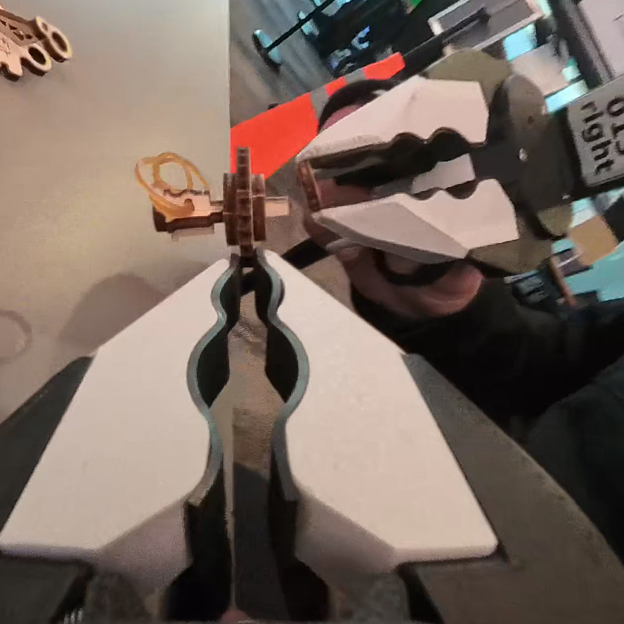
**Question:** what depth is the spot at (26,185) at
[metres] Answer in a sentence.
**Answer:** In this image, the depth of the spot at (26,185) is roughly 0.167 m.

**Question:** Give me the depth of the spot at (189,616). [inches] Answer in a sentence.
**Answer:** In this image, the depth of the spot at (189,616) is roughly 6.3 in.

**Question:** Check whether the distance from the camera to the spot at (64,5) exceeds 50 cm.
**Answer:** No

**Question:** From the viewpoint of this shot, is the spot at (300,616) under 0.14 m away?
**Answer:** No

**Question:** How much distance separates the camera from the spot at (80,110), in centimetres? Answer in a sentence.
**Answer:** The distance from the camera to the spot at (80,110) is 20.8 cm.

